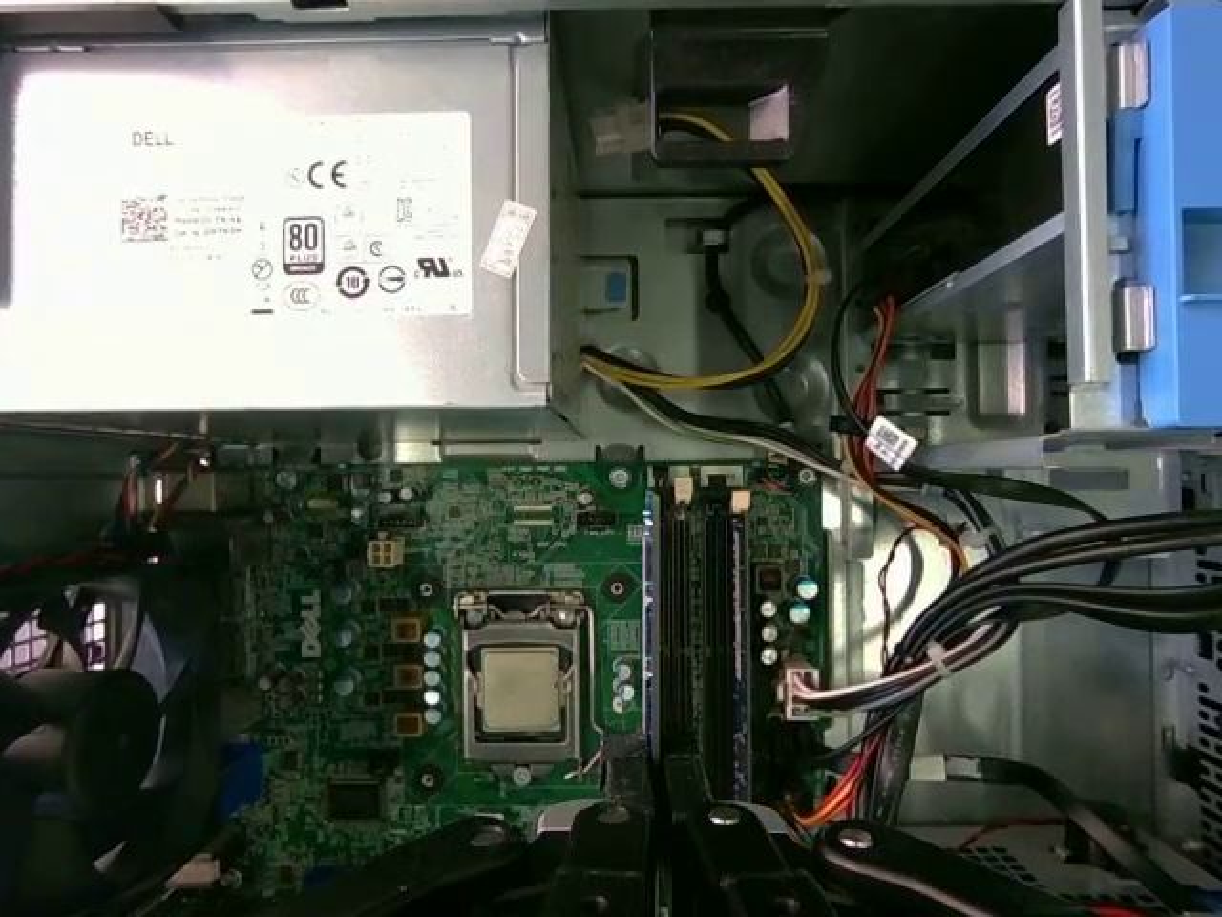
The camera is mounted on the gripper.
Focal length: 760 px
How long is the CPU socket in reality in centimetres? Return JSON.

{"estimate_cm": 6.6}

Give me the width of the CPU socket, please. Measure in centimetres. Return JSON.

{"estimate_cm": 4.4}

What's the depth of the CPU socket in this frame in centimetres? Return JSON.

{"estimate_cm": 29.1}

